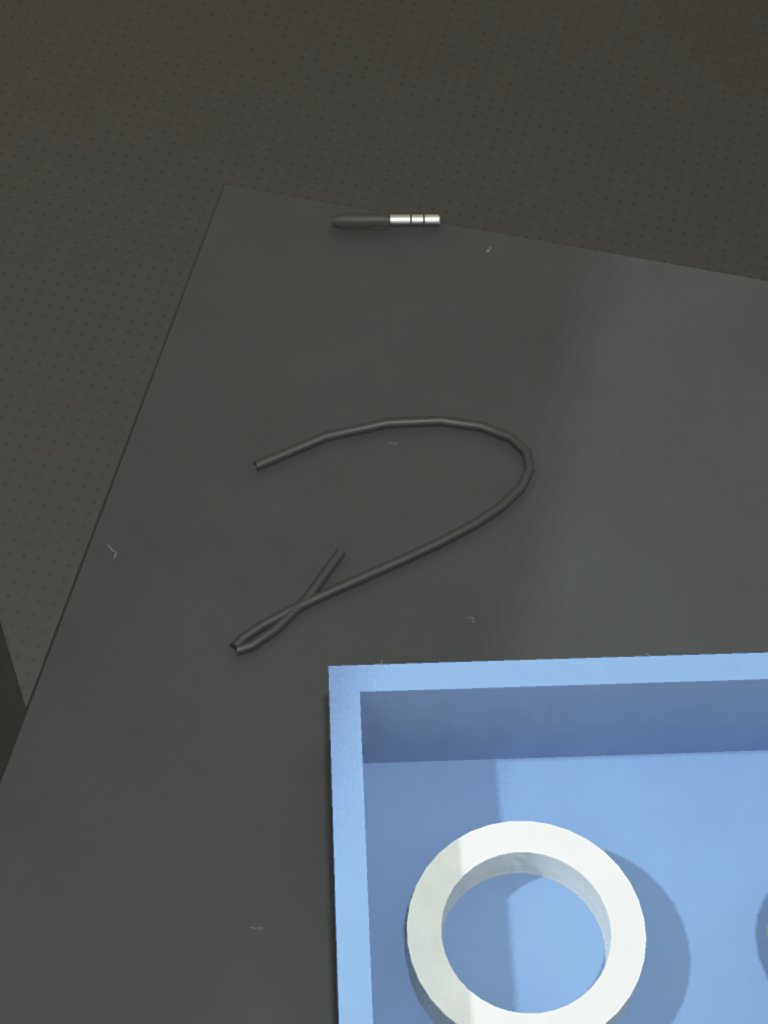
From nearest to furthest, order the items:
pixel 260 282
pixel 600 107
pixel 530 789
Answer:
pixel 530 789 → pixel 260 282 → pixel 600 107

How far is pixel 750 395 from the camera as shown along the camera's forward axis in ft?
3.485

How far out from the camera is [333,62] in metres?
2.351

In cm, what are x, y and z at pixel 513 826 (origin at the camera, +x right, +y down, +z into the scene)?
(6.0, 14.5, 88.6)

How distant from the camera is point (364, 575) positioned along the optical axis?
987 millimetres

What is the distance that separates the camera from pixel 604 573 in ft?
3.268

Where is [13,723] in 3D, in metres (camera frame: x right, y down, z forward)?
(-0.346, 0.197, 1.797)

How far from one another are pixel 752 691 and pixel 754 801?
67 millimetres

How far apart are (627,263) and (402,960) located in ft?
1.453

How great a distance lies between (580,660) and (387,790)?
0.117 metres

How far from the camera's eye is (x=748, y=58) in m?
2.364

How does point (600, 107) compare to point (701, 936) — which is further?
point (600, 107)

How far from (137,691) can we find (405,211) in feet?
4.404

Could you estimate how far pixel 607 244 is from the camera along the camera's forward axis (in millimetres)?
2191

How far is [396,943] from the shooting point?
0.879 meters

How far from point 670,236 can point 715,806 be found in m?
1.368

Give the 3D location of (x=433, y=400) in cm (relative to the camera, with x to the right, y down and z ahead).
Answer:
(2.7, -6.1, 105.8)

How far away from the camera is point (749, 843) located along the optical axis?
90.9cm

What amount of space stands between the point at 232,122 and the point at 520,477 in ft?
4.484

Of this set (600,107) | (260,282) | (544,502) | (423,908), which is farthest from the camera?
(600,107)

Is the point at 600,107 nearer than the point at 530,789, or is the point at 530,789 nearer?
the point at 530,789

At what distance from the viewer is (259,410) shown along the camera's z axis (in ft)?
3.452

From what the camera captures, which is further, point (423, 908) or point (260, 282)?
point (260, 282)
